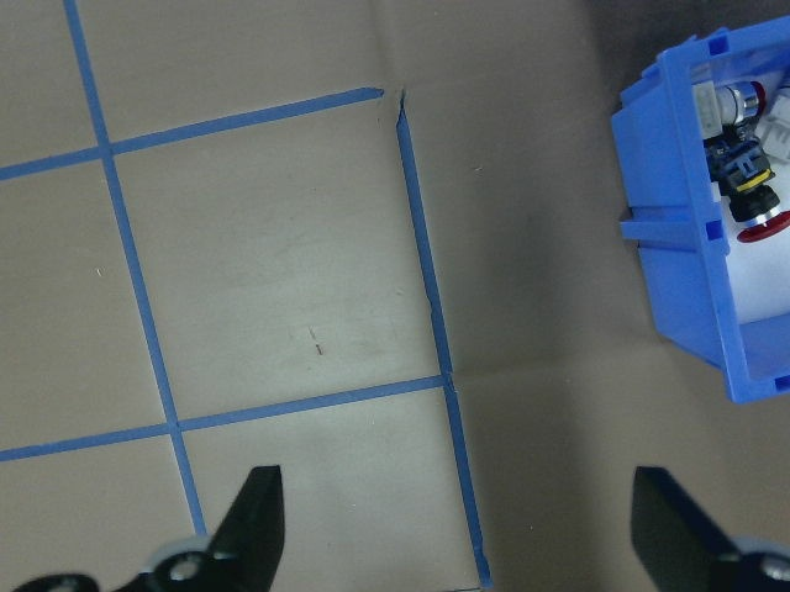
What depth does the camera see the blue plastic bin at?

0.35 m

